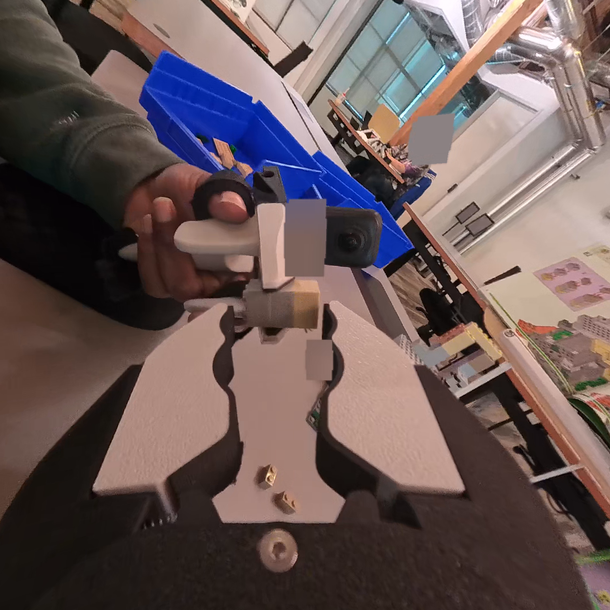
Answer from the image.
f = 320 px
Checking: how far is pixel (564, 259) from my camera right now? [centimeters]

52.0 centimeters

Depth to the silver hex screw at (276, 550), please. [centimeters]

4.9 centimeters

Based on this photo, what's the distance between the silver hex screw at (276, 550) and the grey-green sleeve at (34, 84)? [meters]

0.349 meters

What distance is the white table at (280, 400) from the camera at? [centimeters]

32.1 centimeters

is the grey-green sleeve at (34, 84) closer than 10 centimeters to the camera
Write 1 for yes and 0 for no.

0

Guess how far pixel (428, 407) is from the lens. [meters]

0.081 meters

